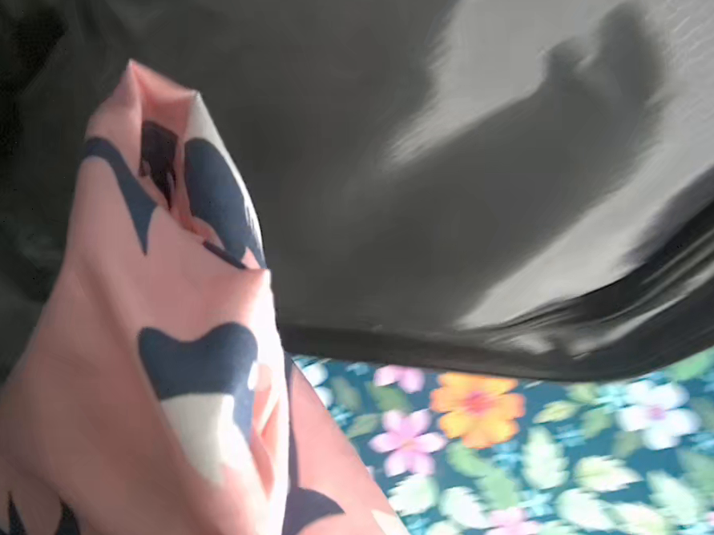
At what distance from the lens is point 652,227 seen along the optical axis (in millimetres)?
322

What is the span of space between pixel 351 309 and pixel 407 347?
61mm

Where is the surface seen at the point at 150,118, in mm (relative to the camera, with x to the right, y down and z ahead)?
(-51, -34, 126)

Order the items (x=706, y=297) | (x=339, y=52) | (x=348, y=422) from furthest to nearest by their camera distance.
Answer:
1. (x=348, y=422)
2. (x=706, y=297)
3. (x=339, y=52)

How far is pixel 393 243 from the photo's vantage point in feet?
1.06

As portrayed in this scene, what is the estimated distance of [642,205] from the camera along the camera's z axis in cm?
30.4

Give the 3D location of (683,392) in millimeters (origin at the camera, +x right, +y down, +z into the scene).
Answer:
(452, 170, 864)

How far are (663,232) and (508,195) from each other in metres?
0.10

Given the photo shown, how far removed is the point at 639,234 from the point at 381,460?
577mm

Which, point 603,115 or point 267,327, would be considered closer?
point 267,327

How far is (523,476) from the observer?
0.82 m

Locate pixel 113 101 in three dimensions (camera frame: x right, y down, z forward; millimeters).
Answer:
(-59, -37, 122)

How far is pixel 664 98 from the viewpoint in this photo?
248 mm

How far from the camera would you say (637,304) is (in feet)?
1.23

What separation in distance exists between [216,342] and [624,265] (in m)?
0.31

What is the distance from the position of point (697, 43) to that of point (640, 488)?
0.74 meters

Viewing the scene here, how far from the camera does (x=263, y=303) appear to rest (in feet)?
0.35

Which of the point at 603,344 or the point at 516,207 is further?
the point at 603,344

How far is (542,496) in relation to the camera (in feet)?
2.66

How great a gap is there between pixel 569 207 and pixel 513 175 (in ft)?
0.13

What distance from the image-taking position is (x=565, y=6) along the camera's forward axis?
0.21m

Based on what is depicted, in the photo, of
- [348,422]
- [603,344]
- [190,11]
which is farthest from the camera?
[348,422]

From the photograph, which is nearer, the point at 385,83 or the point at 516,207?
the point at 385,83
